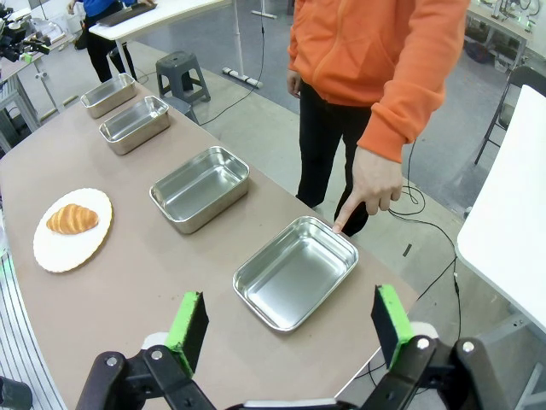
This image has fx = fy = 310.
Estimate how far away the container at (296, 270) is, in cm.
51.8
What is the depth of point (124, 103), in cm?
88.0
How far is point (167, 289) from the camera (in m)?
0.50
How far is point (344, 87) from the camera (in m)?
0.76
